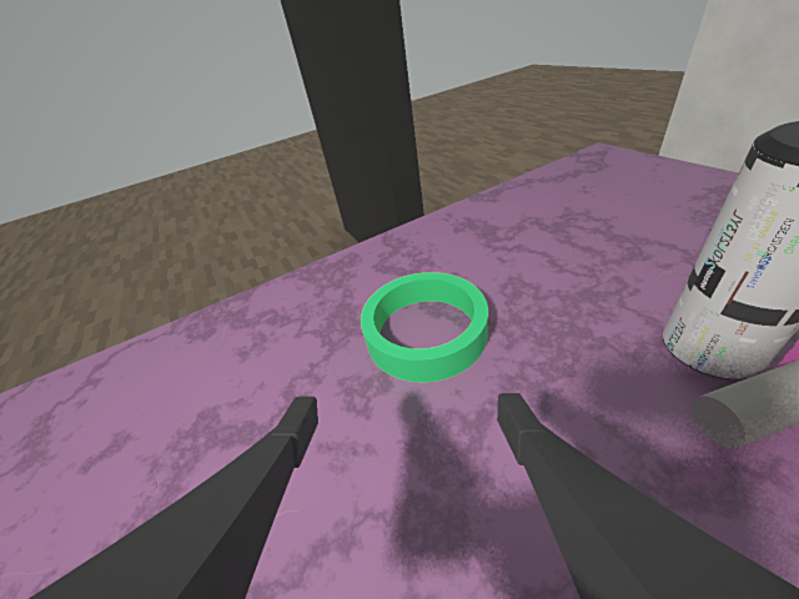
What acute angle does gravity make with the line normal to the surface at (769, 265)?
90°
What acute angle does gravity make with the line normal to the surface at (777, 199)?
90°
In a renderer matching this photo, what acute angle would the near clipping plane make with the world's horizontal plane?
50°
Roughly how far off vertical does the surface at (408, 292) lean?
0°
